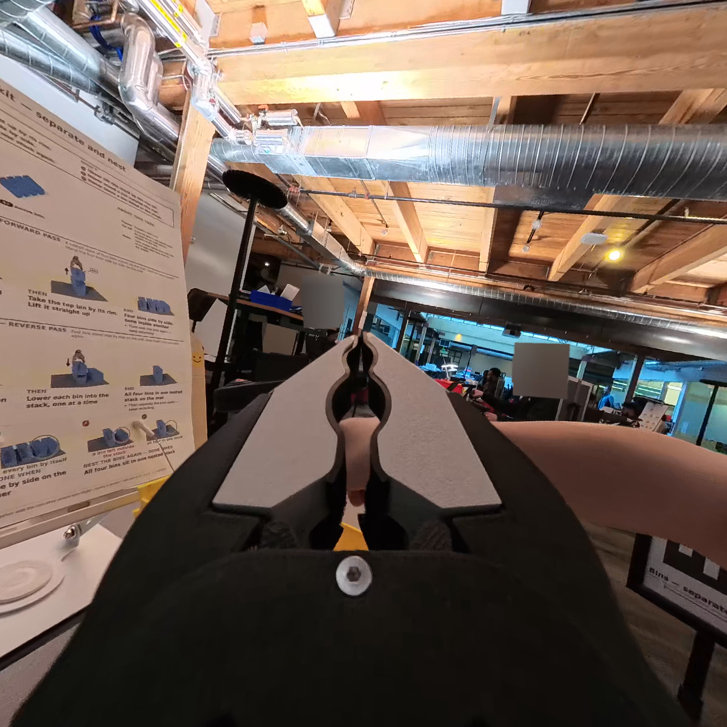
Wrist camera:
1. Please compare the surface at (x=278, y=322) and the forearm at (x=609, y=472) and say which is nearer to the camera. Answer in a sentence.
The closer one is the forearm at (x=609, y=472).
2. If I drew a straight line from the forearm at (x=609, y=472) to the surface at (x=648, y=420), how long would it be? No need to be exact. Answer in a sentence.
I get 18 feet.
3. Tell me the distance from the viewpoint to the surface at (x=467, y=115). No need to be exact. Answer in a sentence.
I'd say 9 feet.
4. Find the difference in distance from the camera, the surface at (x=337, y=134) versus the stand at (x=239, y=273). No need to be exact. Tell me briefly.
About 2 feet.
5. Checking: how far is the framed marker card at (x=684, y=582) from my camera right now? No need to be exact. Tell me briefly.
2 feet or so.
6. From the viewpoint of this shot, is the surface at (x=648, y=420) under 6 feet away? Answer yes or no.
No.
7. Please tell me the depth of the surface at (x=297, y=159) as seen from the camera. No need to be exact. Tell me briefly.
Maybe 9 feet.
